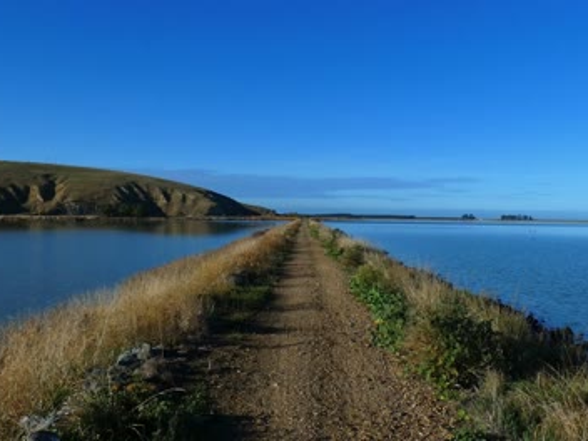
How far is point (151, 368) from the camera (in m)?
8.199
